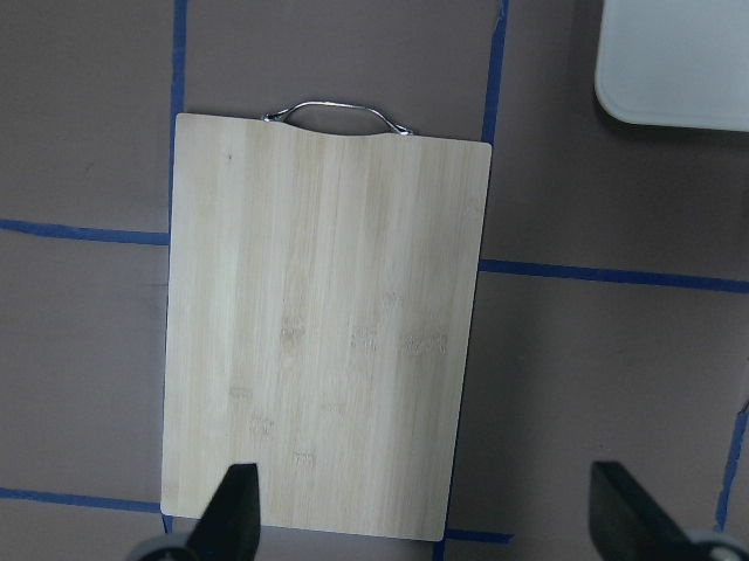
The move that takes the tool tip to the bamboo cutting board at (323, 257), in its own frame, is two inches to the left, two inches up and eleven inches forward.
